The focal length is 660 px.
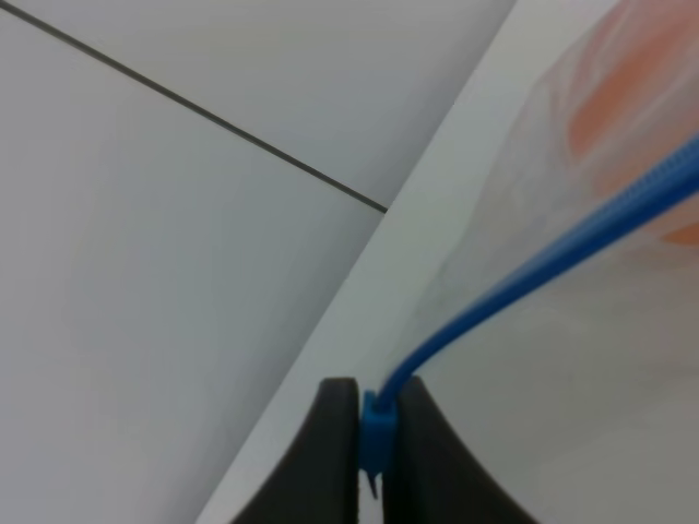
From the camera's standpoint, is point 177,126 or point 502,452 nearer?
point 502,452

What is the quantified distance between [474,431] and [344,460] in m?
0.279

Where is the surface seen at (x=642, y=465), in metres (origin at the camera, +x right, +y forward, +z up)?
(0.118, 0.276, -0.082)

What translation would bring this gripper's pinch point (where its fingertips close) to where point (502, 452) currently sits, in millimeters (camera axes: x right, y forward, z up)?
(71, 213, -64)

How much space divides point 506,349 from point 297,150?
23.6cm

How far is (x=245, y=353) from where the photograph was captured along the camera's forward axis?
0.566 metres

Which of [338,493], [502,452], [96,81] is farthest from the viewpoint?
[96,81]

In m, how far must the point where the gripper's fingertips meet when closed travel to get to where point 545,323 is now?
0.244

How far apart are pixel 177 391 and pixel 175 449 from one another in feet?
0.180

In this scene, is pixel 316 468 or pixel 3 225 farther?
pixel 3 225

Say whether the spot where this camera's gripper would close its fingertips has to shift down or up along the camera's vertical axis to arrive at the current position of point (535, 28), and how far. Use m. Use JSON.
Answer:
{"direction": "up", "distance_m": 0.188}

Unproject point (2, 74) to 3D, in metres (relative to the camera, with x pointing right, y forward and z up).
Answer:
(-0.247, 0.467, 0.134)

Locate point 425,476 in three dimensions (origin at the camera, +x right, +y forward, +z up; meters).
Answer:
(0.009, 0.089, -0.028)

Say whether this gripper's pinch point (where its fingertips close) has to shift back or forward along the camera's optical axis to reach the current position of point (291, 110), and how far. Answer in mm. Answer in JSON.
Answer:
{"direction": "forward", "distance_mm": 375}

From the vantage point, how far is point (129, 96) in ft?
1.594

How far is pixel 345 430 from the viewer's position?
10.2 centimetres

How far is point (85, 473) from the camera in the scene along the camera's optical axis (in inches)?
21.80

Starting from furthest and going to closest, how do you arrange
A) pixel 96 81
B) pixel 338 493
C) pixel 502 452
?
pixel 96 81
pixel 502 452
pixel 338 493

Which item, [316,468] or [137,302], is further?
[137,302]

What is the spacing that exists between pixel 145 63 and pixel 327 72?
129 millimetres

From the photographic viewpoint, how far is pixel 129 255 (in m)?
0.517

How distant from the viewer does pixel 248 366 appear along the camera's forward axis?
0.570m

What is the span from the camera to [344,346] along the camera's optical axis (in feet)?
1.625

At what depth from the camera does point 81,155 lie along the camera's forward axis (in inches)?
19.28

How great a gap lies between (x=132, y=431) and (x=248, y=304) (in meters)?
0.143

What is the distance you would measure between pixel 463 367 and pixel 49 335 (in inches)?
12.95

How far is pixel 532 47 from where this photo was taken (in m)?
0.441
